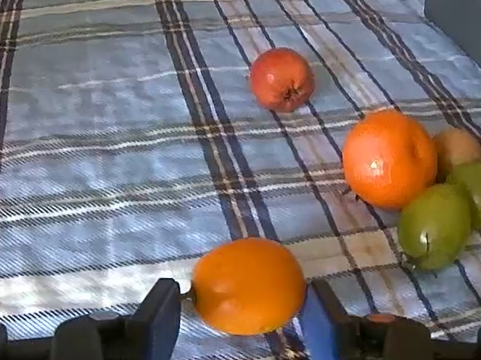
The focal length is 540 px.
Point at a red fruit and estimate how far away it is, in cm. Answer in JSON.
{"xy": [282, 85], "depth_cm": 24.8}
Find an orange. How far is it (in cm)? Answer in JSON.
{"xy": [387, 154], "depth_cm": 20.2}
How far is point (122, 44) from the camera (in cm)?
29.9
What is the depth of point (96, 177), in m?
0.221
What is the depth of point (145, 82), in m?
0.274
